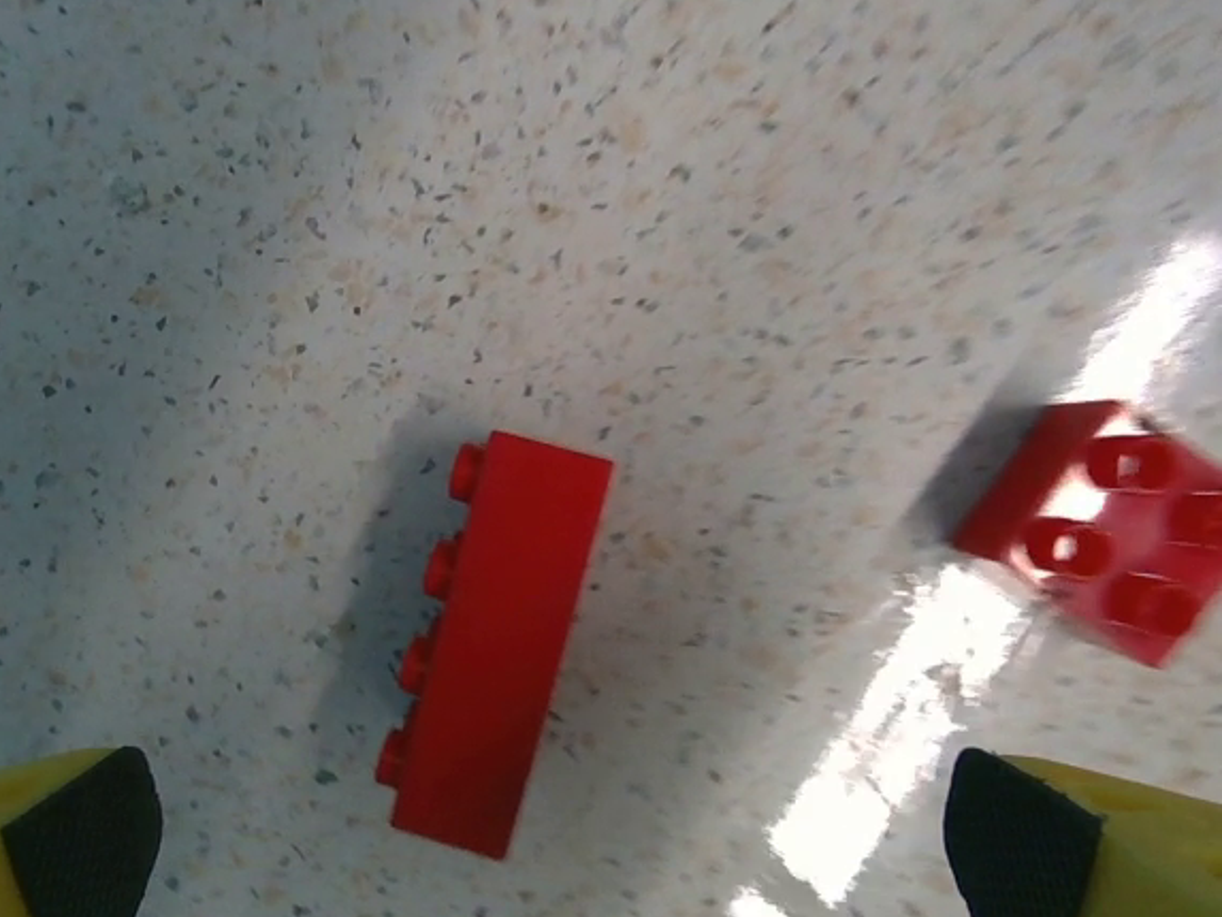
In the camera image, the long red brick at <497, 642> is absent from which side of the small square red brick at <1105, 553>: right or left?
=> right
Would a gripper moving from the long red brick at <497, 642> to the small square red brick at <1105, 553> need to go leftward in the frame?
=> no
